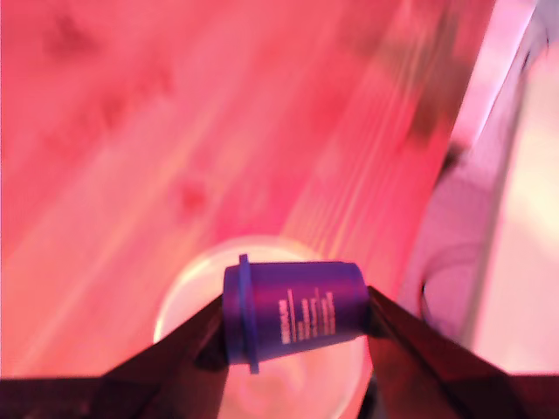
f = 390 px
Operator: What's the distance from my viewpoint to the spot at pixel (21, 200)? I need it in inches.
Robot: 9.8 in, roughly.
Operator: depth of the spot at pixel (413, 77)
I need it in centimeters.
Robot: It's about 34.5 cm away.
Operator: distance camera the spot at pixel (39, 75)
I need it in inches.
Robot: 11.5 in, roughly.
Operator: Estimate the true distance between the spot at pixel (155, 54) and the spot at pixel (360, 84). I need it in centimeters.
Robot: 16.9 cm or so.
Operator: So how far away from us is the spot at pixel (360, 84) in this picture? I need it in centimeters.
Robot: It's 33.3 cm away.
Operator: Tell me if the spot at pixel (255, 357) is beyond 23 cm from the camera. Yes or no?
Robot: No.
